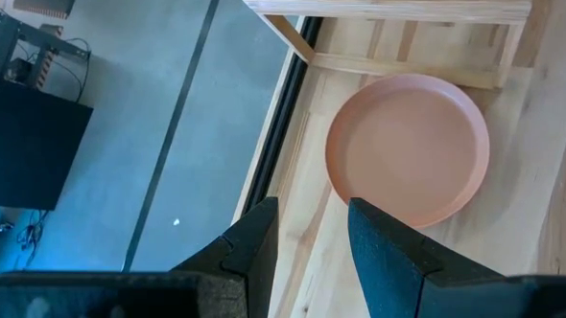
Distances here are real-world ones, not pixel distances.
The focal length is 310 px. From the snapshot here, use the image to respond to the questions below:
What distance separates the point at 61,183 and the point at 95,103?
654 mm

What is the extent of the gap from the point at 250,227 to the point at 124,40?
104.63 inches

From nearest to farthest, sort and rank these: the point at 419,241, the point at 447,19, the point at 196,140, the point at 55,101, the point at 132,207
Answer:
the point at 419,241 → the point at 447,19 → the point at 196,140 → the point at 132,207 → the point at 55,101

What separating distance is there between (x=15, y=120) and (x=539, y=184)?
263.3cm

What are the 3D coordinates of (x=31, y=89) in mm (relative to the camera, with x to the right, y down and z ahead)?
(-1632, -452, 2021)

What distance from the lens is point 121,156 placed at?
2076 mm

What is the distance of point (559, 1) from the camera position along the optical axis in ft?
1.064

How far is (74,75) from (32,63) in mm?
270

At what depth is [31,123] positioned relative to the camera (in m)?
2.083

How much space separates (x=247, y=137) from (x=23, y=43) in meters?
1.927

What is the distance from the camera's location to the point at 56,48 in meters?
2.303

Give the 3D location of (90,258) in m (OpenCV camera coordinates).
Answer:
(-1.271, 0.656, 2.062)

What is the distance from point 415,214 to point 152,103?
197.5 centimetres

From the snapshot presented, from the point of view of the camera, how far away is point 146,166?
1928mm

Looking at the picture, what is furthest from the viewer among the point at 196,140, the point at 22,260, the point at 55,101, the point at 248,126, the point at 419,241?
the point at 22,260

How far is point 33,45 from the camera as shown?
7.301ft

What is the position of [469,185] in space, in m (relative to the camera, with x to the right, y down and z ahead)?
(0.203, 0.029, 0.331)

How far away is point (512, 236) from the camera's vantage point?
30.8 centimetres

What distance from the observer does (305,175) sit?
1.440 ft

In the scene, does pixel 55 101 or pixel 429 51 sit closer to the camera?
pixel 429 51

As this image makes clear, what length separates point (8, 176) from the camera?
209.1 centimetres

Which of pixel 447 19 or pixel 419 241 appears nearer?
pixel 419 241

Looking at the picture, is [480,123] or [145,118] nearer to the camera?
[480,123]
